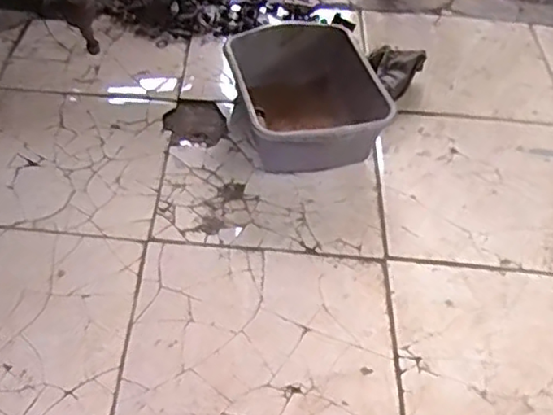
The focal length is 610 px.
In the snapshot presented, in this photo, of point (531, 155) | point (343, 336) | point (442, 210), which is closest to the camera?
point (343, 336)

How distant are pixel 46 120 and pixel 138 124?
0.623 ft

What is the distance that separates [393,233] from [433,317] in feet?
0.579

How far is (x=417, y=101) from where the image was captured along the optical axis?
139.7cm

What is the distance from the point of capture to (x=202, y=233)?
1.077 m

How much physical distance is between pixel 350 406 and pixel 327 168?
480 millimetres

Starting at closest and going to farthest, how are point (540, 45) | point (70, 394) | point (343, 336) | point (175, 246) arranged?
point (70, 394), point (343, 336), point (175, 246), point (540, 45)

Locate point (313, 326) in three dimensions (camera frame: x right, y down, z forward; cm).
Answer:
(5.6, 18.6, 95.5)

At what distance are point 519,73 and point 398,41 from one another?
0.274m

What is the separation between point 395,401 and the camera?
87.9 centimetres

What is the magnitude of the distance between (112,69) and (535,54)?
95.3cm

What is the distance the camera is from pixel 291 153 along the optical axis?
3.864 ft

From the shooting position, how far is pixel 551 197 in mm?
1212

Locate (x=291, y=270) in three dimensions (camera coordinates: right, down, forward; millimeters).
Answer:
(23, 106, 1033)

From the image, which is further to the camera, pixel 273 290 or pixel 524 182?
pixel 524 182

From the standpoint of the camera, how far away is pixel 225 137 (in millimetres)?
1273

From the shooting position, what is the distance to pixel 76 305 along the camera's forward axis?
0.922m

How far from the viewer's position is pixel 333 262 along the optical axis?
41.56 inches

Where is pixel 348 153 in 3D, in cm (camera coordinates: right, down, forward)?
(12.4, -9.3, 116.2)

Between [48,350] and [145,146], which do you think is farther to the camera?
[145,146]

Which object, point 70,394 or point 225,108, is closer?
point 70,394

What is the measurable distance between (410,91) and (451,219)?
374 mm

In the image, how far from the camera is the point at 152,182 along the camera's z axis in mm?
1145
